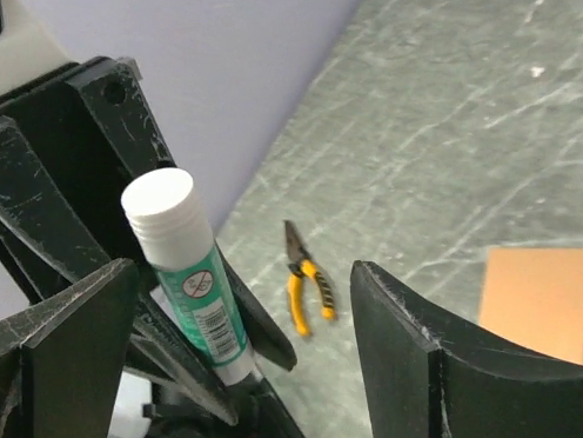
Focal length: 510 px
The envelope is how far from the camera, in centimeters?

38.6

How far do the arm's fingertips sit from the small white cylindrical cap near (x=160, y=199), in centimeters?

3.4

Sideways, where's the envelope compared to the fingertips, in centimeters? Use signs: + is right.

24.5

